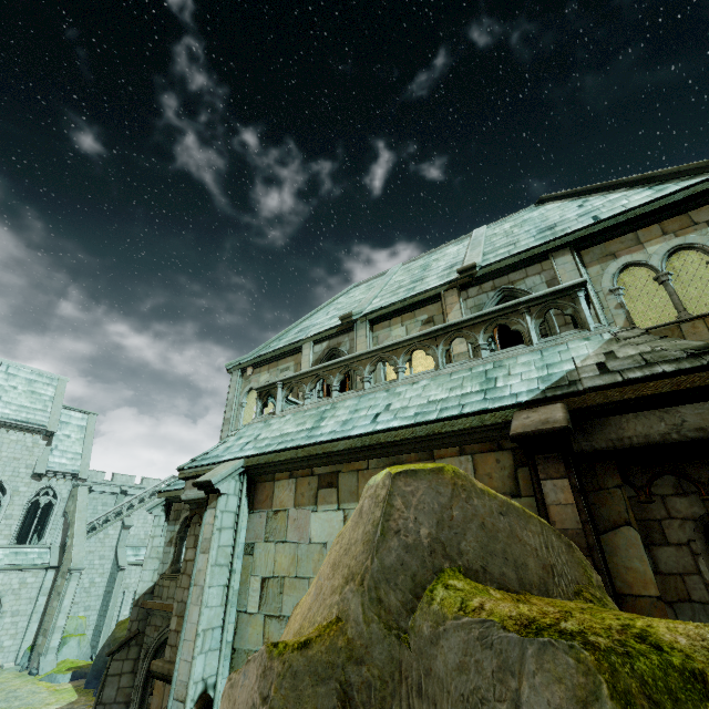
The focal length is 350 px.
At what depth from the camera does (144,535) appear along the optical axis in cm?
3416

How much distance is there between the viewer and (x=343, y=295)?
1988 cm

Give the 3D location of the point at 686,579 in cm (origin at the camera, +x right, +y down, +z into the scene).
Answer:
(382, 260, 409)

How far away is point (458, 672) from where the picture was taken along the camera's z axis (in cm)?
242

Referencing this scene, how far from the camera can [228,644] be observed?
7051 millimetres

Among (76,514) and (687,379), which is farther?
(76,514)

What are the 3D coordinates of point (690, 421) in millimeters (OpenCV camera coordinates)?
(4201, 837, 4430)

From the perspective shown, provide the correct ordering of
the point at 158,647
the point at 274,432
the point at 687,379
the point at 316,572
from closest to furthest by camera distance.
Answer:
the point at 687,379
the point at 316,572
the point at 274,432
the point at 158,647

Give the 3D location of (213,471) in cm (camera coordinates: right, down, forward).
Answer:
(-333, 275, 835)

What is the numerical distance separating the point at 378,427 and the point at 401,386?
5.10 feet

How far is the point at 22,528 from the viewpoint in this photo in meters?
32.4

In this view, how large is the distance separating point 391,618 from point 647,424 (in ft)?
13.4

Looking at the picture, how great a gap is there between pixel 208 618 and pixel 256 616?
910 mm

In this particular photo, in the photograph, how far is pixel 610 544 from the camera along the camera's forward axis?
14.8ft

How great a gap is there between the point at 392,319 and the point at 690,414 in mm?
8696

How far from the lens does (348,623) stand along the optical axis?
3148mm

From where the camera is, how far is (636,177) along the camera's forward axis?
10984 millimetres

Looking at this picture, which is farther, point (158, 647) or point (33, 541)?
point (33, 541)

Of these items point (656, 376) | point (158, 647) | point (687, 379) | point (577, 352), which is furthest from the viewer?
point (158, 647)

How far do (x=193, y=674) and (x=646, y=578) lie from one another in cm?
747

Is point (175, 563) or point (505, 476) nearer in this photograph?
point (505, 476)

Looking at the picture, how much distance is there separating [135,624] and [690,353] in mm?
16393

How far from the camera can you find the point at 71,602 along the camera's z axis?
24375 mm
